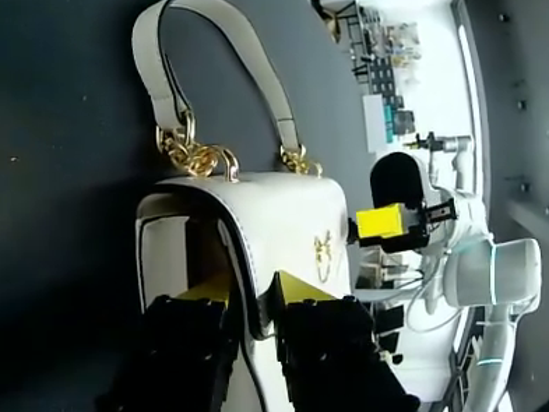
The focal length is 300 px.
Query: Could you tell me how far apart point 301,302 and point 109,95 really are?
Result: 4.1 in
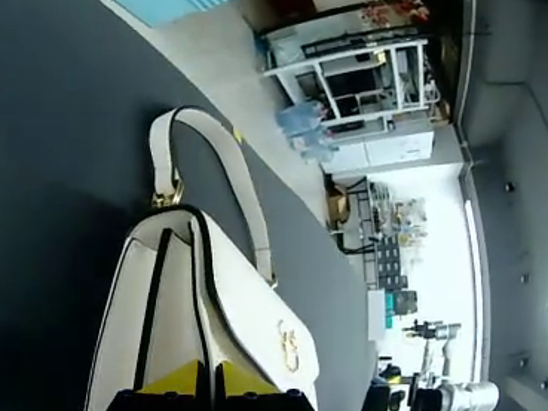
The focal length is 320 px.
Query: Could you tell me how far apart point 297,199 and point 165,217 really are?
Result: 14.5 in
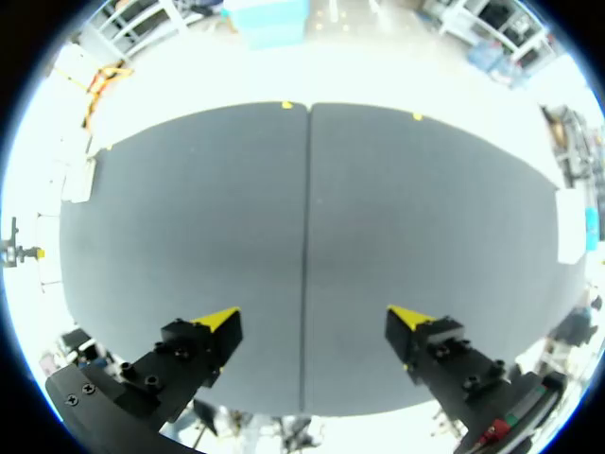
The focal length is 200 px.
Query: Could you tell me how far apart point 322,273 and point 157,300 really are?
Result: 14.4 in
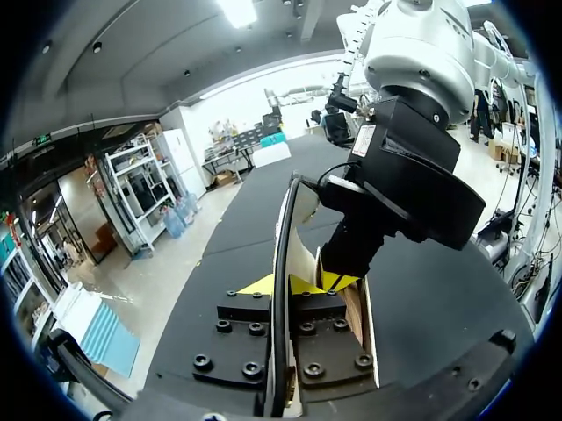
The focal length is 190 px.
Query: Could you tell me how far apart point 291,134 and point 424,251 really are?
Result: 213.4 in
